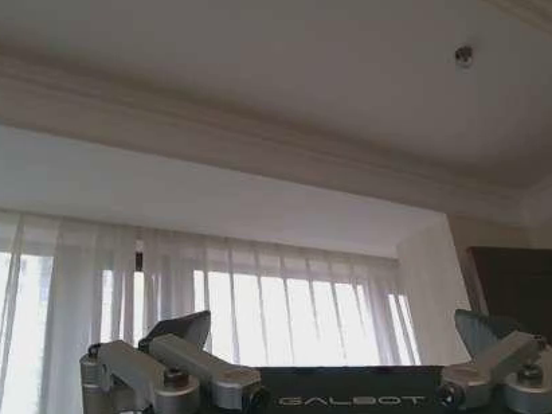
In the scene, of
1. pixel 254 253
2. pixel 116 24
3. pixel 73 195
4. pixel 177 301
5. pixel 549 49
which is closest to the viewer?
pixel 116 24

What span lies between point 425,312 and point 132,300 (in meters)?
1.476

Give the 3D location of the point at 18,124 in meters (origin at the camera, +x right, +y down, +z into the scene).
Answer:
(-0.846, -0.273, 1.787)

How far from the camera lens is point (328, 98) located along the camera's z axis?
7.096ft

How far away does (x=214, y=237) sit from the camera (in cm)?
300.8

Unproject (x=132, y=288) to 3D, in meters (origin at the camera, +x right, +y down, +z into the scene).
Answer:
(-0.701, 0.396, 2.656)

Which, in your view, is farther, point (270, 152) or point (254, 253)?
point (254, 253)

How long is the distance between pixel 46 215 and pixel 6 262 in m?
0.274

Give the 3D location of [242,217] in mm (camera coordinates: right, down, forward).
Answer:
(-160, 46, 2602)

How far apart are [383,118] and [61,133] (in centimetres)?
130.5

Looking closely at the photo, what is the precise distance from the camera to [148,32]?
1.775 metres

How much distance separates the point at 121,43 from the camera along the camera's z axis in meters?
1.806

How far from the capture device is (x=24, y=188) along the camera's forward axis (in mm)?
2200

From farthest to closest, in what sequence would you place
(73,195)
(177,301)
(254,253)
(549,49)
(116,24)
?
(254,253), (177,301), (73,195), (549,49), (116,24)

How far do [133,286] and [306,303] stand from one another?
100.7cm

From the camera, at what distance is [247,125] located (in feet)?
7.336

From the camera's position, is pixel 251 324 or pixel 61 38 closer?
pixel 61 38

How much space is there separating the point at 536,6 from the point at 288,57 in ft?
3.010

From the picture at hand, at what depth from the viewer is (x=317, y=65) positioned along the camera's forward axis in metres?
1.965

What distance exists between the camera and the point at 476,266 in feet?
8.042

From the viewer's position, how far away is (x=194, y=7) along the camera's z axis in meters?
1.682

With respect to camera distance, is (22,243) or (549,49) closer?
(549,49)

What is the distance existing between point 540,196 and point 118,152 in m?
2.336
